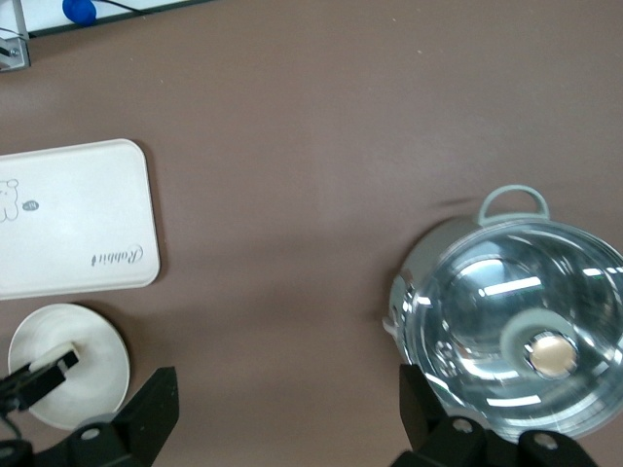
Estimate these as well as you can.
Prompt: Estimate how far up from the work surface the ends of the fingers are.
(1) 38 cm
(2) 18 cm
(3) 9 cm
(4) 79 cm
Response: (1) 38 cm

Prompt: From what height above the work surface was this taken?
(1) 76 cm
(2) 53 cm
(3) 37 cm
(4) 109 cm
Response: (2) 53 cm

